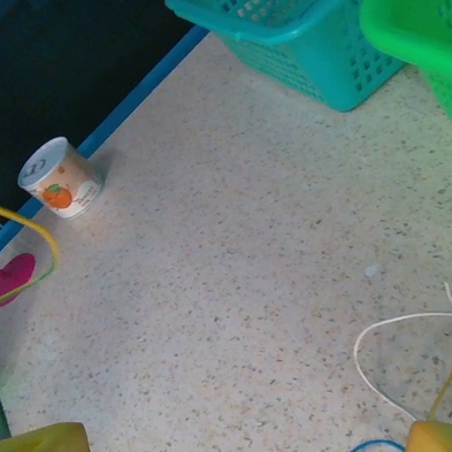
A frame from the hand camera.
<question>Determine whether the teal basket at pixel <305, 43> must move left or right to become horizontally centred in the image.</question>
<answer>Left</answer>
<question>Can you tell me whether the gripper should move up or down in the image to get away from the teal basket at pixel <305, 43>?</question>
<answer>Down</answer>
